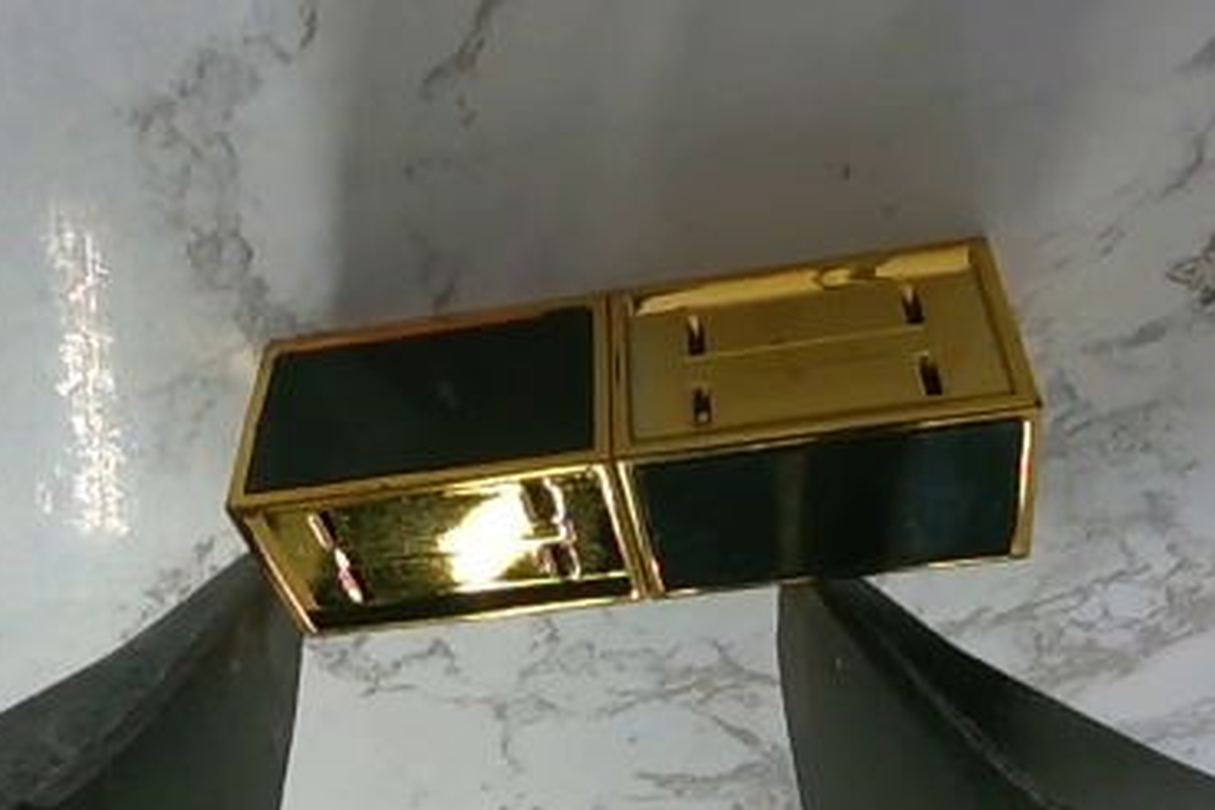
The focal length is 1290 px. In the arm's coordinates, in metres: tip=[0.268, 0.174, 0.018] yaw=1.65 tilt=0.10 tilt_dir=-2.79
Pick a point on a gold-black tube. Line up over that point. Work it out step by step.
Gold-black tube: pixel (643, 429)
Going straight down, the gripper lands at: (539, 513)
Offset right in the image ≈ 0.010 m
Offset up in the image ≈ 0.035 m
Image right, in the arm's axes = (cos(yaw), sin(yaw)) = (cos(1.65), sin(1.65)) = (-0.079, 0.997)
Image up, in the arm's axes = (-sin(yaw), cos(yaw)) = (-0.997, -0.079)
Move = offset right × image right + offset up × image up = 0.010 × (-0.079, 0.997) + 0.035 × (-0.997, -0.079) = (-0.036, 0.007) m
Goal = tip + move = (0.268, 0.174) + (-0.036, 0.007) = (0.232, 0.181) m
Distance to move = √((-0.036)² + 0.007²) = 0.037 m
Lined up to begin with (within 0.02 m)? 0.037 ≥ 0.02, so no
